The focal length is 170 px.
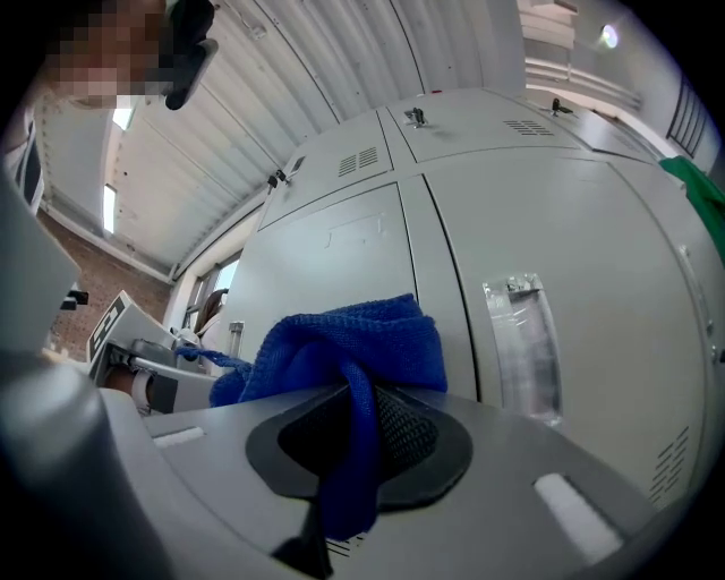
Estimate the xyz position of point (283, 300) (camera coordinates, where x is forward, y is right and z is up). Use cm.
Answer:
(17.9, -8.5, -0.9)

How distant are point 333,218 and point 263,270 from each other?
123 mm

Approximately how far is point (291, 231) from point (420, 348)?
0.227 metres

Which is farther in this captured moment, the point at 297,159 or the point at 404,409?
the point at 297,159

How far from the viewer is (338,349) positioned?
95 mm

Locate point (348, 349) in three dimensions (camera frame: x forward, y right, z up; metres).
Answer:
(0.092, -0.007, -0.032)

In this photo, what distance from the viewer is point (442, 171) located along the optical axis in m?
0.158

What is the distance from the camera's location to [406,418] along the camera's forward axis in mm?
66

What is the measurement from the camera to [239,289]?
23.4cm

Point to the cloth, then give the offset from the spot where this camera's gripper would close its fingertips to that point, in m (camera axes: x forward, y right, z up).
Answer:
[340,341], offset (-0.014, -0.005, 0.026)

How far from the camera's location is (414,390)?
0.276 feet

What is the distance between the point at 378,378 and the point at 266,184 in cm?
215.6

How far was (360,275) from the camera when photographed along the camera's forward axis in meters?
0.148

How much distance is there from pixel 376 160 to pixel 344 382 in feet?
0.930

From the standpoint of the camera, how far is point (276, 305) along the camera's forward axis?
181mm

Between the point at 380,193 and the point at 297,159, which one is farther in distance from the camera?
the point at 297,159

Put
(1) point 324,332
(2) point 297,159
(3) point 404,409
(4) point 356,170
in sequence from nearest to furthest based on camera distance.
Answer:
(3) point 404,409
(1) point 324,332
(4) point 356,170
(2) point 297,159

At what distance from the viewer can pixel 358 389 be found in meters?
0.090
